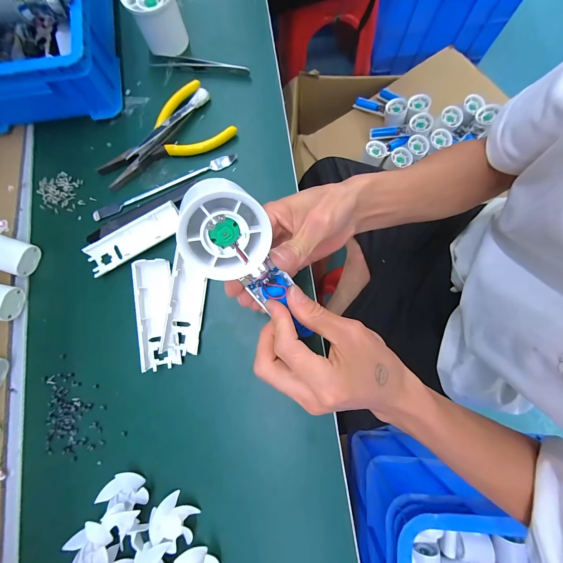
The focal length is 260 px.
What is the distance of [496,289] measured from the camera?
0.274 m

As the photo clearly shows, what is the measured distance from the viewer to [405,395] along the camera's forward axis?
210 mm

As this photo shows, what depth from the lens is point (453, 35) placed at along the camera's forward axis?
38.53 inches

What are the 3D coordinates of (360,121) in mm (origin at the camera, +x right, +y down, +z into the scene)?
(229, -465, 768)

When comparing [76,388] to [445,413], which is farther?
[76,388]

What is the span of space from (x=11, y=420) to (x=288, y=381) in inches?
10.89

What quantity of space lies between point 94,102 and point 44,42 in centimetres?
8.7

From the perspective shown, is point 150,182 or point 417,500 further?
point 417,500

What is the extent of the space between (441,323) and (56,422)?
497 mm

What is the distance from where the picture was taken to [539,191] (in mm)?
262

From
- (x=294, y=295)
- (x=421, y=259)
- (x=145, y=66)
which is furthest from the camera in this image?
(x=421, y=259)

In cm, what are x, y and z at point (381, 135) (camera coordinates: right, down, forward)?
(28.3, -41.3, 75.1)

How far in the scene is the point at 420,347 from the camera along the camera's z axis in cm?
41.9

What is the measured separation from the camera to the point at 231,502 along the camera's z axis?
24.5 centimetres

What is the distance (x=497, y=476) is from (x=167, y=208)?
39.5cm

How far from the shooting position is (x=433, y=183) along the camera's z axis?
0.945 feet

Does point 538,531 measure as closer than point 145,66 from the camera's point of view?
Yes

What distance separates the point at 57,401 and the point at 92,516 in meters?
0.105

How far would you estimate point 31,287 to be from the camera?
27.7 cm

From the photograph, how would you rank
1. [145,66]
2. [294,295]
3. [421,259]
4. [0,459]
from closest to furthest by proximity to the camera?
[294,295]
[0,459]
[145,66]
[421,259]

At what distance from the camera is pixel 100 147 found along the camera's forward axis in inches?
11.99

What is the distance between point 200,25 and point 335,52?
1.081 m

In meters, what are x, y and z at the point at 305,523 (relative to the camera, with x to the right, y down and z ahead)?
(0.022, 0.227, 0.248)
